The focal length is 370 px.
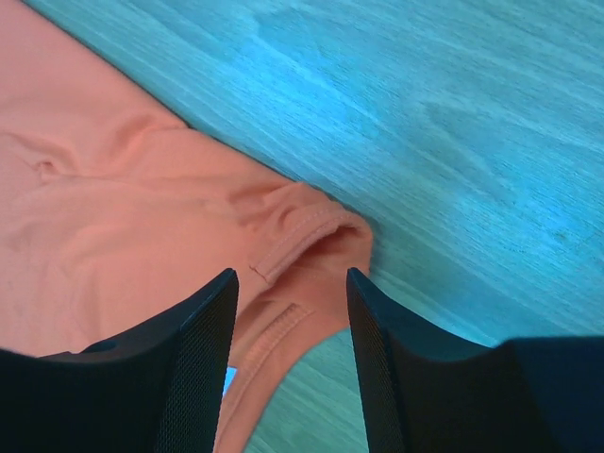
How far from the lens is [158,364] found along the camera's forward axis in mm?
69

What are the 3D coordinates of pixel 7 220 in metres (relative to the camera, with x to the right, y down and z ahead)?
(-0.237, -0.007, 0.295)

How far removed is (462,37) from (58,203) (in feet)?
0.94

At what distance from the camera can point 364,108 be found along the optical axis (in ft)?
0.65

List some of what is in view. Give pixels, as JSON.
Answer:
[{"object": "small pale tag", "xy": [229, 376]}]

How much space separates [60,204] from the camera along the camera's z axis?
10.77 inches

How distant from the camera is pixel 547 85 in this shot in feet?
0.56

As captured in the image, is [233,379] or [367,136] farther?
[233,379]

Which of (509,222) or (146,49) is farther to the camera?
(146,49)

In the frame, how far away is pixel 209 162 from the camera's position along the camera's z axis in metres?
0.22

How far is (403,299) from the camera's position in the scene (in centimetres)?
20.5

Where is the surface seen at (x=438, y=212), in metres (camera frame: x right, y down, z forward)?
(0.070, -0.009, 0.193)

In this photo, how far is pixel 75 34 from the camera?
25.1 cm

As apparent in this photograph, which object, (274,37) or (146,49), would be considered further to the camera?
(146,49)

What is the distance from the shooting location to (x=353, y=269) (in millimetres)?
144

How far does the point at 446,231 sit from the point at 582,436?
173 mm

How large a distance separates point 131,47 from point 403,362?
257mm

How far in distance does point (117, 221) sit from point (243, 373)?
0.443 feet
